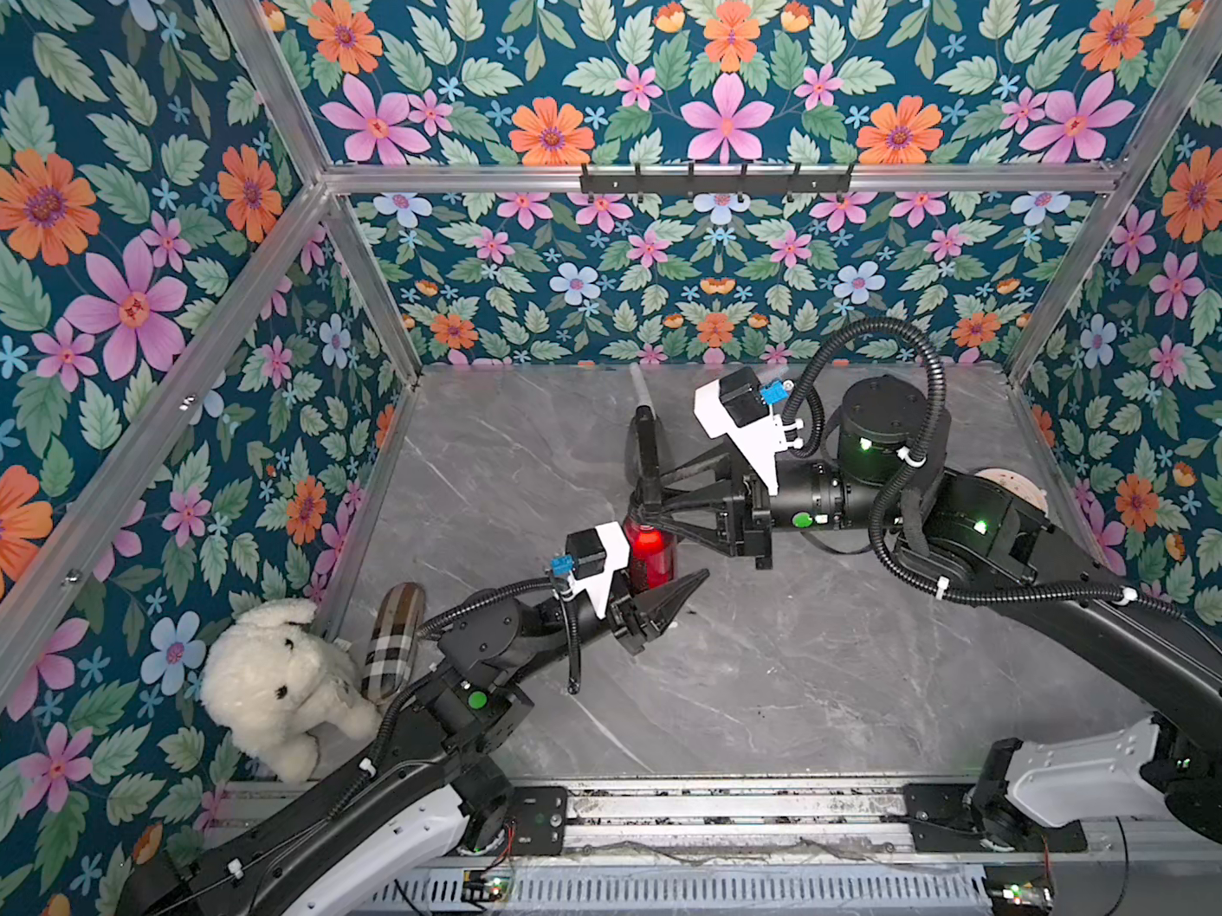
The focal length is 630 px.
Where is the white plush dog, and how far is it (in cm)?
(273, 684), 67.7 cm
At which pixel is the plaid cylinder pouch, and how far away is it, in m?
(387, 670), 0.835 m
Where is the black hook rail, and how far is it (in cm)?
(636, 184), 93.0 cm
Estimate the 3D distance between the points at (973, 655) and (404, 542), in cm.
86.2
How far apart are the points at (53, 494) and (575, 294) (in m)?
0.744
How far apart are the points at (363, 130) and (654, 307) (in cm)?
52.2
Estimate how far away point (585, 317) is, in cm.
117.8
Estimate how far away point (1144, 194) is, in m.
0.940
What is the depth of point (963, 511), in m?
0.449
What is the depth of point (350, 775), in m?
0.494
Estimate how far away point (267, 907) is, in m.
0.436
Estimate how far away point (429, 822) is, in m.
0.603
